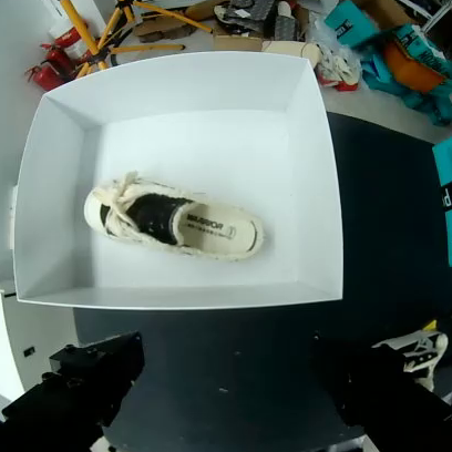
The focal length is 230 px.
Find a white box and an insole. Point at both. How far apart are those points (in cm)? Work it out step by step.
White box: at (227, 126), depth ≈ 34.2 cm
Insole: at (217, 229), depth ≈ 31.6 cm
Gap across the image ≈ 17.6 cm
Depth gap = 34.2 − 31.6 = 2.6 cm
Straight-line distance = √(gap across the image² + depth gap²) = √(17.6² + 2.6²) = 17.8 cm
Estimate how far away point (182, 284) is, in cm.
34.4
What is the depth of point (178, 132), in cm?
34.2
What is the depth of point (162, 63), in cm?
21.4
